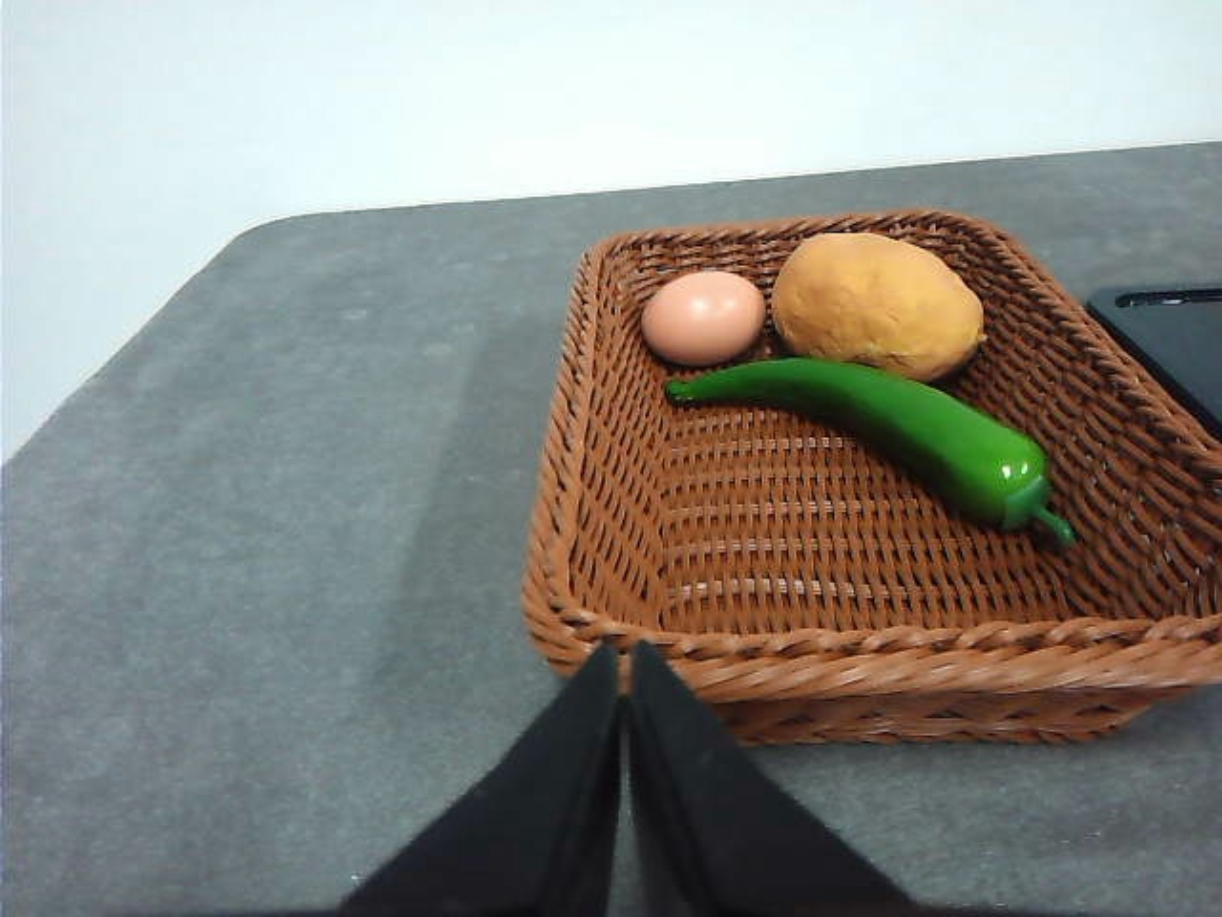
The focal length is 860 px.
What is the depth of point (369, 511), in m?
0.35
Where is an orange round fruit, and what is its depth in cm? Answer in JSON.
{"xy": [877, 304], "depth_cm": 35.4}
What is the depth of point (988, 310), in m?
0.37
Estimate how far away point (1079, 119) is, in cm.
68.4
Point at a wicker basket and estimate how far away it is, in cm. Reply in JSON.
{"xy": [631, 480], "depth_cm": 31.1}
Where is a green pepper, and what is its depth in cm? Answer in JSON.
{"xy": [898, 426], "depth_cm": 31.8}
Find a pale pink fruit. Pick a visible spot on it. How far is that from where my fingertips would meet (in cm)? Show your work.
Where the fingertips would meet: at (632, 667), depth ≈ 12.3 cm
Pale pink fruit: at (701, 318), depth ≈ 39.3 cm
Forward = object depth − fingertip depth = 39.3 − 12.3 = 27.0 cm
Right of the fingertips ≈ 3.4 cm
Down from the fingertips ≈ -9.4 cm
Straight-line distance = √(forward² + right² + down²) = √(27.0² + 3.4² + (-9.4)²) = 28.8 cm
